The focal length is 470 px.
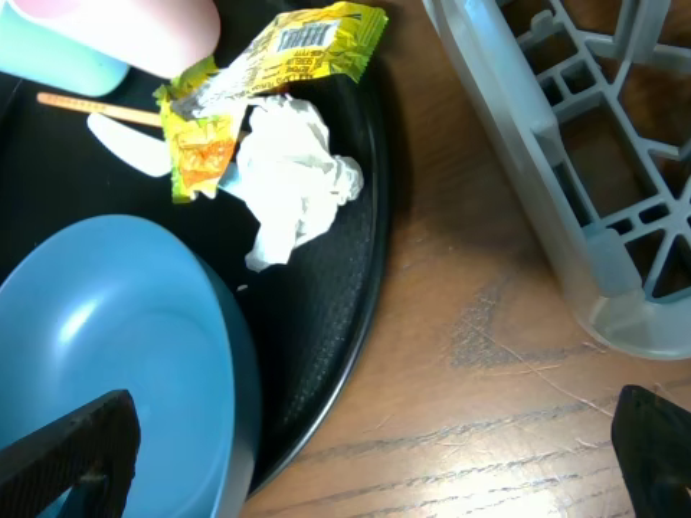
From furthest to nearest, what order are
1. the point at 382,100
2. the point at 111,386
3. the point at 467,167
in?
the point at 111,386, the point at 382,100, the point at 467,167

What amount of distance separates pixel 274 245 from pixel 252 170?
3.7cm

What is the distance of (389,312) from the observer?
22.5 cm

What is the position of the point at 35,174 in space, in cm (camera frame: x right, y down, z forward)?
(-21.9, -6.0, 34.2)

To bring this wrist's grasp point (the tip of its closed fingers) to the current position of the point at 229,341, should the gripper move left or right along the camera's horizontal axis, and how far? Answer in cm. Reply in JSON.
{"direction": "left", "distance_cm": 5.3}

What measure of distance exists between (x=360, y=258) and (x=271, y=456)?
0.104m

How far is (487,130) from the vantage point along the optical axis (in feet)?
0.693

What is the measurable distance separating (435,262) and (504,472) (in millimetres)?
97

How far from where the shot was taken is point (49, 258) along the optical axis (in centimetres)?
26.4

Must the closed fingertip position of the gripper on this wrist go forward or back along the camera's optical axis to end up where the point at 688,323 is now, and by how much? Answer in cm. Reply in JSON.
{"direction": "forward", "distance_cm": 5.7}

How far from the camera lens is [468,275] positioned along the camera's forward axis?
0.211 m

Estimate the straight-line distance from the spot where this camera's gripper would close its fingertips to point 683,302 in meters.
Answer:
0.127

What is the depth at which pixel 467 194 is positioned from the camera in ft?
0.704

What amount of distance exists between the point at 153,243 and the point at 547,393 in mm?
201

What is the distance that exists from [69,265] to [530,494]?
26.2 centimetres

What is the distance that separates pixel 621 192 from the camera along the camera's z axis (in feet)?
0.611

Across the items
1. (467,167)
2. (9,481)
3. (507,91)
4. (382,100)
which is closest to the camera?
(9,481)

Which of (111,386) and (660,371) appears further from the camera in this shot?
(111,386)

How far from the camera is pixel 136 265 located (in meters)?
0.269

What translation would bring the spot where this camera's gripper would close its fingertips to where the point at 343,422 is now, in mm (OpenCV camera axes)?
(-7, 46, 136)

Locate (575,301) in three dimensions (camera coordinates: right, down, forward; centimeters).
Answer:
(9.2, 1.7, 18.1)

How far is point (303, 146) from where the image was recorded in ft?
0.715

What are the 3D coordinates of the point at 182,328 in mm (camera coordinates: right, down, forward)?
(-91, 39, 269)

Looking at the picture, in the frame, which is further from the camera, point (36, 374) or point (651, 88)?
point (36, 374)

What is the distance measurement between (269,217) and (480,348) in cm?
11.4

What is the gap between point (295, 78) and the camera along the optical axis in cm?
20.3

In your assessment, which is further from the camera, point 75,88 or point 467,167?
point 75,88
